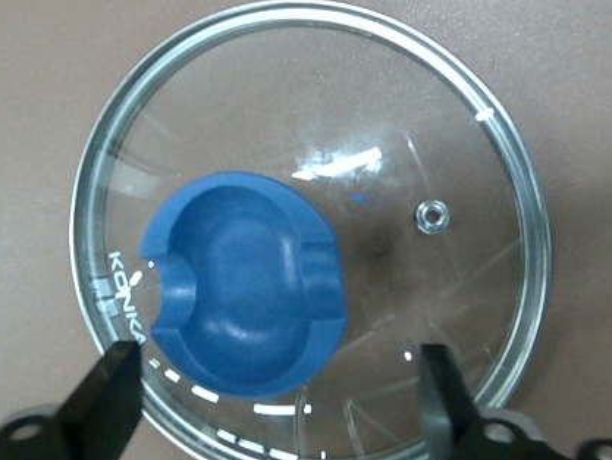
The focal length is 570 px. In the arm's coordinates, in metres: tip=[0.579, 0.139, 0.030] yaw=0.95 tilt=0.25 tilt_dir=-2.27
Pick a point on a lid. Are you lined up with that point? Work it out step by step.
Lid: pixel (256, 291)
Going straight down, the gripper lands at: (281, 362)
Offset right in the picture ≈ -0.003 m
Offset up in the picture ≈ 0.025 m
Picture right, in the arm's axes = (cos(yaw), sin(yaw)) = (cos(0.95), sin(0.95)) = (0.582, 0.813)
Picture up, in the arm's axes = (-sin(yaw), cos(yaw)) = (-0.813, 0.582)
Move = offset right × picture right + offset up × picture up = -0.003 × (0.582, 0.813) + 0.025 × (-0.813, 0.582) = (-0.022, 0.012) m
Target = tip + move = (0.579, 0.139) + (-0.022, 0.012) = (0.557, 0.151) m
Distance to move = √((-0.022)² + 0.012²) = 0.025 m
Lined up (within 0.02 m)? 0.025 ≥ 0.02, so no
